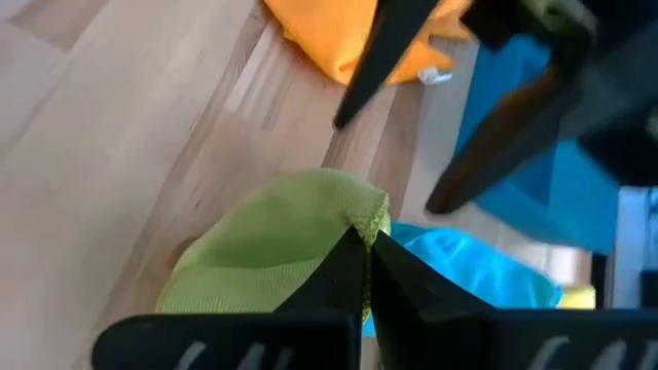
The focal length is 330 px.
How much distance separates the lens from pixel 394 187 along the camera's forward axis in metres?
0.301

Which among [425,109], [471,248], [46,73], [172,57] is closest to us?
[46,73]

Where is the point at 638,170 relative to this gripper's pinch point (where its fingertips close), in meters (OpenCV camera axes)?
(0.099, -0.024, 0.011)

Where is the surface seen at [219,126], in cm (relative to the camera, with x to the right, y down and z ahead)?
(-8.2, -4.2, 23.5)

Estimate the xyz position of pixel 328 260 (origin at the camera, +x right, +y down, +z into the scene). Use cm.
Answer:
(-0.2, 1.8, 8.0)

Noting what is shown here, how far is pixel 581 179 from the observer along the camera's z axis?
394mm

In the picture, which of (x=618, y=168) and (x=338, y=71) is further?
(x=338, y=71)

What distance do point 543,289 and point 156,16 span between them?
0.392 m

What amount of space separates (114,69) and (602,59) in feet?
0.814

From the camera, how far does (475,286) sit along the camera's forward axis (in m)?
0.297

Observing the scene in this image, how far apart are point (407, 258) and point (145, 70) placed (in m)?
0.218

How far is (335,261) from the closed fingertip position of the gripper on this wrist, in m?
0.032

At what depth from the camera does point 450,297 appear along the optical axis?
0.063 meters

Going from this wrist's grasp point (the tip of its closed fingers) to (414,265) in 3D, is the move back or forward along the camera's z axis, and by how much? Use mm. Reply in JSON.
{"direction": "back", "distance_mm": 32}

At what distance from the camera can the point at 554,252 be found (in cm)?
40.3

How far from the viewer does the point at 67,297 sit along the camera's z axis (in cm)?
18.4

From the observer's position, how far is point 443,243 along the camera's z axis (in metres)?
0.284

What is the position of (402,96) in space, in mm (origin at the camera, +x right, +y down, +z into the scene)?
(65, -87, 321)

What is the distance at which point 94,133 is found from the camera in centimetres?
20.0

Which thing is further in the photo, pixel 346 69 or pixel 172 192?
pixel 346 69

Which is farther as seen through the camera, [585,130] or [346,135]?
[346,135]

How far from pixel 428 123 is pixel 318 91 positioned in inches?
4.76

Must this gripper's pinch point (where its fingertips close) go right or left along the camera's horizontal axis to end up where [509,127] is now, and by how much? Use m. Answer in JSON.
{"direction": "right", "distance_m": 0.047}

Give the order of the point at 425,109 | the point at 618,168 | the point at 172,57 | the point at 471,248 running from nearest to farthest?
the point at 618,168 → the point at 172,57 → the point at 471,248 → the point at 425,109

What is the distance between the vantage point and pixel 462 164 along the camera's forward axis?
117 mm

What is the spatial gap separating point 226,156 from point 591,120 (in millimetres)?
204

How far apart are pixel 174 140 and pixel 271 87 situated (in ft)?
0.271
